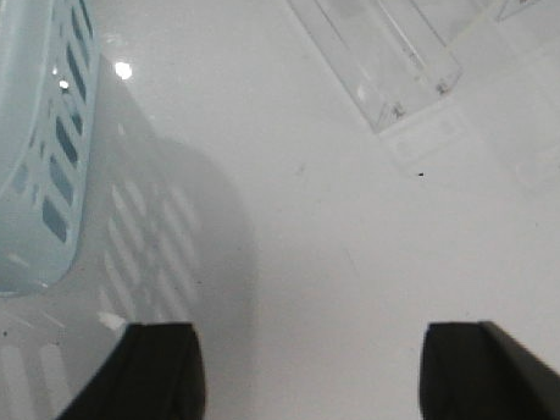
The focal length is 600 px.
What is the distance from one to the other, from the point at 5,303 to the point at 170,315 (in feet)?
0.283

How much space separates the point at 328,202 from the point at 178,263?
92 millimetres

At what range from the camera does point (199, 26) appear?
15.10 inches

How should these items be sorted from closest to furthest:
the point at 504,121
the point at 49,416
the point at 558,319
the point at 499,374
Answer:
the point at 499,374, the point at 49,416, the point at 558,319, the point at 504,121

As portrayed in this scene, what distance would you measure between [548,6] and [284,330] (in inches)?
10.87

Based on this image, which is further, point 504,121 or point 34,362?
point 504,121

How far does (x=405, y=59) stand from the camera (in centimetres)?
38.1

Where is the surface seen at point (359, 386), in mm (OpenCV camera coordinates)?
(42, 93, 318)

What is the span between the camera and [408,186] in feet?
1.160

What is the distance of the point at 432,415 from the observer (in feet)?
0.349

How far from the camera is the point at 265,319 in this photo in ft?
1.073

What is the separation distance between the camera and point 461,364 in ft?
0.325

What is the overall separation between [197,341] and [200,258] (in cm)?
22.8

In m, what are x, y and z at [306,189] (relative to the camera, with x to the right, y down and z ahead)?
(0.016, -0.012, 0.351)

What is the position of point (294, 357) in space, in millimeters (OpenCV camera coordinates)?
(8, 79, 321)

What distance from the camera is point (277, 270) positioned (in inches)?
13.22

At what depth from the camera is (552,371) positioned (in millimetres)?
90

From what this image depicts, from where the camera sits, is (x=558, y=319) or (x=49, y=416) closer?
(x=49, y=416)

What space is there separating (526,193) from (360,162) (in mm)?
100

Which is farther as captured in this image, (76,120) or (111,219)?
(111,219)

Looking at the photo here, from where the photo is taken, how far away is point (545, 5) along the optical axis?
0.398 meters

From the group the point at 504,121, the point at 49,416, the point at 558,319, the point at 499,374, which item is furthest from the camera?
the point at 504,121

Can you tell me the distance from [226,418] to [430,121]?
8.22 inches
